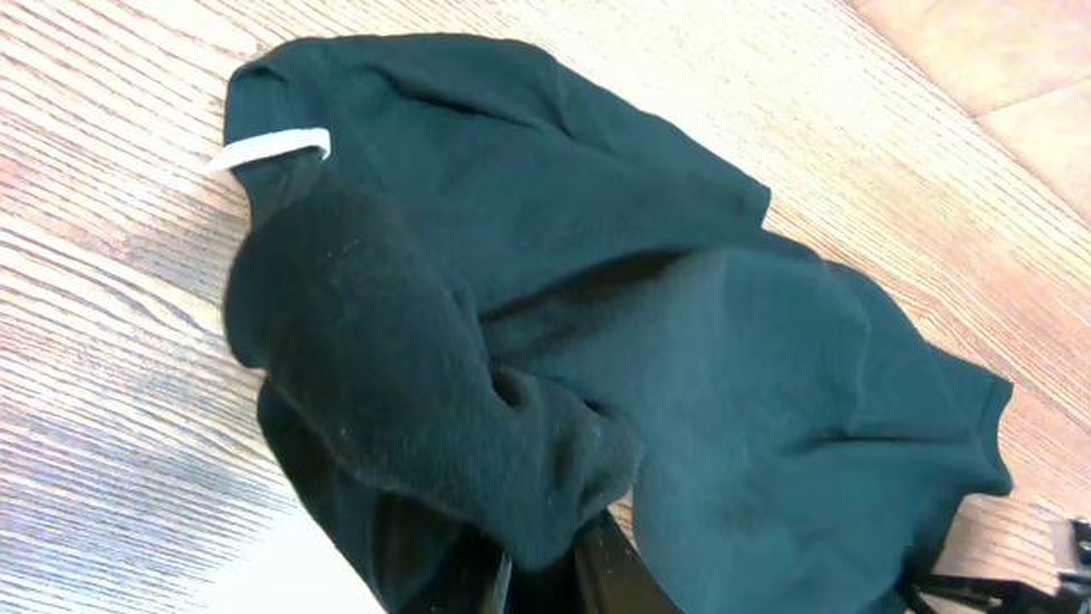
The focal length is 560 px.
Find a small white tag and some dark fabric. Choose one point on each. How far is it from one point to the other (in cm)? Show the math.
Small white tag: at (275, 144), depth ~ 26.0 cm
Dark fabric: at (539, 333), depth ~ 30.3 cm
Difference in the image plane ~ 15.4 cm
Depth difference = 30.3 - 26.0 = 4.3 cm
Straight-line distance = sqrt(difference in the image plane**2 + depth difference**2) = sqrt(15.4**2 + 4.3**2) = 16.0 cm
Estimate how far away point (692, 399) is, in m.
0.343
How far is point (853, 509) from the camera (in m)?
0.395
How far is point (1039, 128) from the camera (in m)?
0.440
